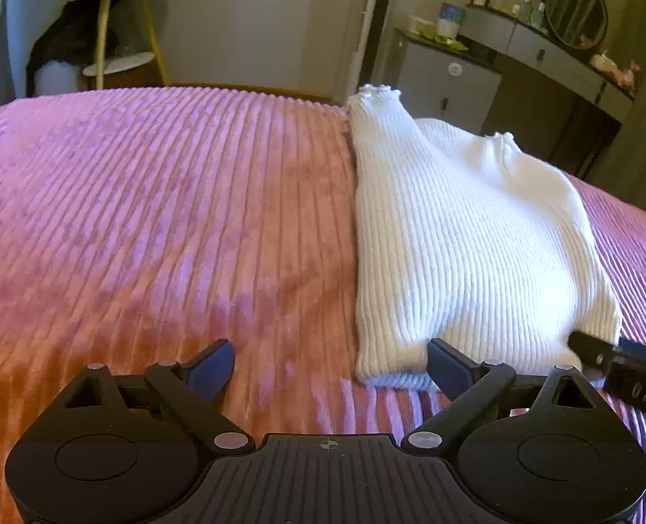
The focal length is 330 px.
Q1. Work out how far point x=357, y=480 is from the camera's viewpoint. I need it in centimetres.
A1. 5.0

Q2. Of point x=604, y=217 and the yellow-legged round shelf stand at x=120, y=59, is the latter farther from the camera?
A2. Yes

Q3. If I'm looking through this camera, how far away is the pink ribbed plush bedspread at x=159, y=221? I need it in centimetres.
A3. 18.0

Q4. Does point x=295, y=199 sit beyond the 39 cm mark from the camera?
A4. No

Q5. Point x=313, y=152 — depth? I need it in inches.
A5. 10.1

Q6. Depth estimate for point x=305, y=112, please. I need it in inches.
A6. 12.3

